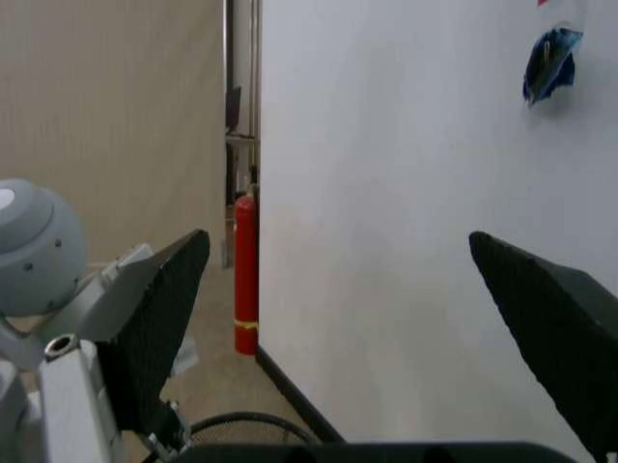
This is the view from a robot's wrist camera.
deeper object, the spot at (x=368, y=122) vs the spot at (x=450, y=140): The spot at (x=368, y=122)
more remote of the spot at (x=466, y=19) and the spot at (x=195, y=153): The spot at (x=195, y=153)
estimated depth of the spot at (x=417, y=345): 56 cm
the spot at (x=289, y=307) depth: 92 cm
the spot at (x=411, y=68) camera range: 54 cm
